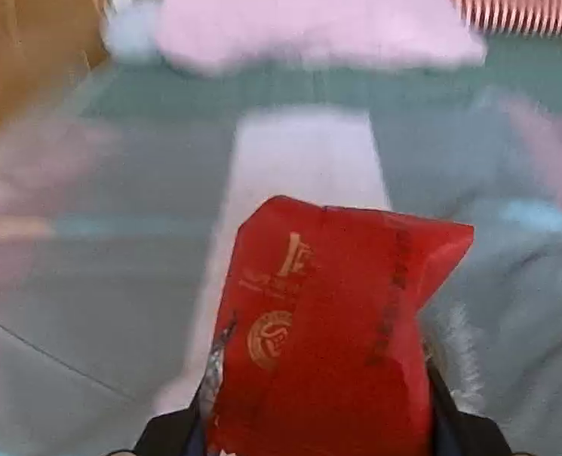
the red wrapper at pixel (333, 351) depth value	94 millimeters.
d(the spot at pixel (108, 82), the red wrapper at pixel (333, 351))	650 millimeters.
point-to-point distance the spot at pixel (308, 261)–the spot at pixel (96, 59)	770 millimeters.
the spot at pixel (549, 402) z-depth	205 millimeters.
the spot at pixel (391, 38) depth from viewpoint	587 millimeters.
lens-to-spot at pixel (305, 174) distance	390 millimeters.
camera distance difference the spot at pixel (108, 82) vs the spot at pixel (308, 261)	525 millimeters.
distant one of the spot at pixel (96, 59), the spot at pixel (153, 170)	The spot at pixel (96, 59).
